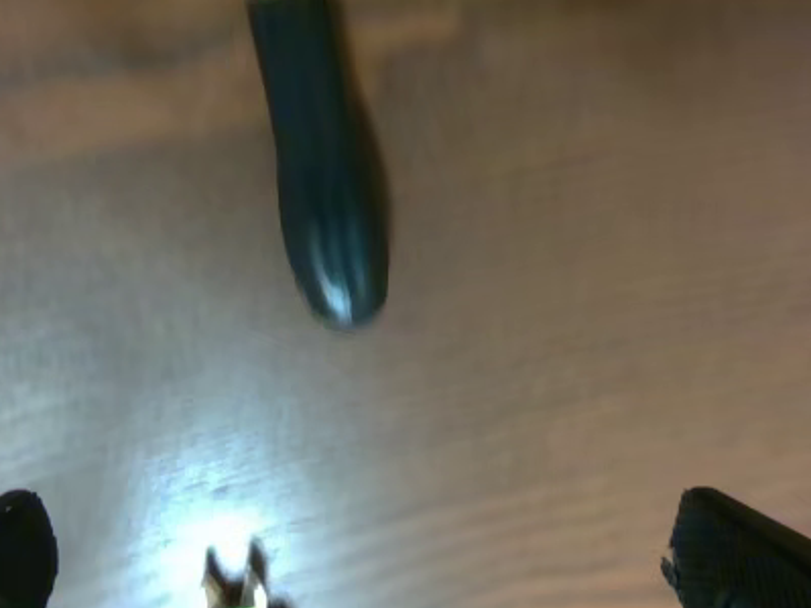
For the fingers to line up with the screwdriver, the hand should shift 5 mm left.
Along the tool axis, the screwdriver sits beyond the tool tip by 72 mm.
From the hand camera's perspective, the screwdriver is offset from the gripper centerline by 37 mm up.
